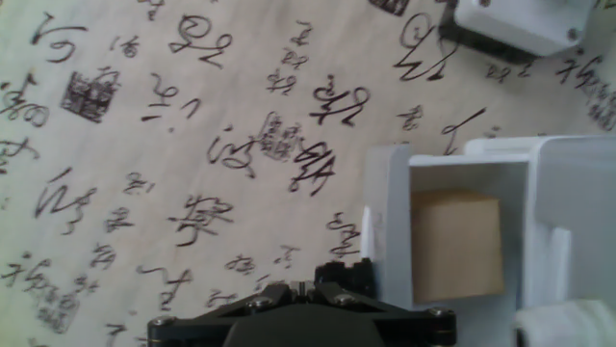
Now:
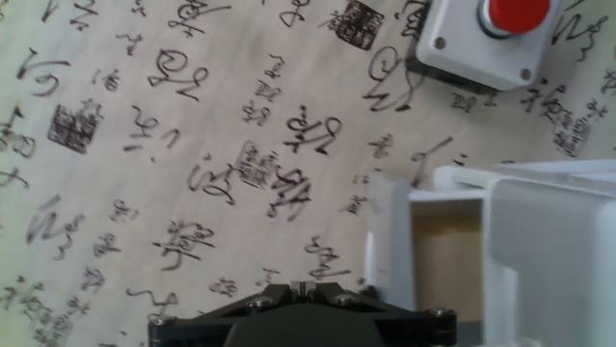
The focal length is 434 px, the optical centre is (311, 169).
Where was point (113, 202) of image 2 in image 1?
[127, 175]
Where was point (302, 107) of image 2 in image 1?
[330, 76]
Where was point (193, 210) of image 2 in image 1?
[212, 184]
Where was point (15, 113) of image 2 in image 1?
[28, 80]
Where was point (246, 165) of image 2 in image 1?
[269, 137]
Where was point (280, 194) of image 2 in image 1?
[303, 167]
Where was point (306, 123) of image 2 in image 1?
[333, 93]
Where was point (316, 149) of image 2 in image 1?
[342, 121]
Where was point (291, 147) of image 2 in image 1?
[316, 119]
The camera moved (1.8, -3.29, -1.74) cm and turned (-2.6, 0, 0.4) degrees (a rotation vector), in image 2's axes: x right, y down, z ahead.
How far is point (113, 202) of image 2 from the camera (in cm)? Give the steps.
Same point in image 1: (127, 175)
Lens distortion: small
Without the rotation = (127, 175) rotated by (2.6, 0, -0.4) degrees = (127, 157)
Shift in y = 157 - 202 = -45 px
Pixels from centre = 157 - 169 = -12 px
Depth = (focal length * move down - pixels from centre * move ahead) / shift = (434 * (-3.29) - (-12) * (-1.74)) / (-45) = (-1427.86 - 20.88) / (-45) = -1448.74 / (-45) = 32.2 cm
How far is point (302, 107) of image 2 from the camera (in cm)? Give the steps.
Same point in image 1: (330, 76)
Lens distortion: small
Without the rotation = (330, 76) rotated by (2.6, 0, -0.4) degrees = (329, 55)
Shift in y = 55 - 107 = -52 px
Pixels from centre = 55 - 169 = -114 px
Depth = (focal length * move down - pixels from centre * move ahead) / shift = (434 * (-3.29) - (-114) * (-1.74)) / (-52) = (-1427.86 - 198.36) / (-52) = -1626.22 / (-52) = 31.3 cm
